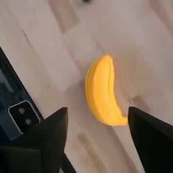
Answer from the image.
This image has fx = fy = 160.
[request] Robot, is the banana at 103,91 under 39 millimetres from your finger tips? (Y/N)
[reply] N
